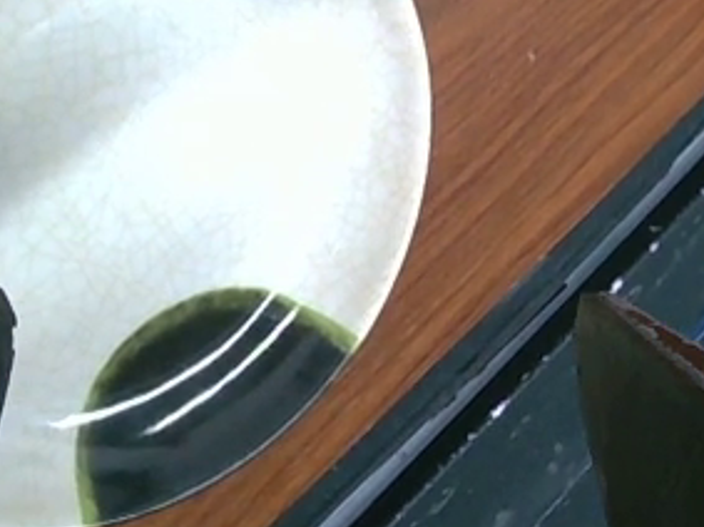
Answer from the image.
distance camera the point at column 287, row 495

0.28 m

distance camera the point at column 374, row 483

0.32 m

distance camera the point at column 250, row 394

0.24 m

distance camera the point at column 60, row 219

0.19 m

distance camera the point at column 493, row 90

0.28 m

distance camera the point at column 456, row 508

0.34 m

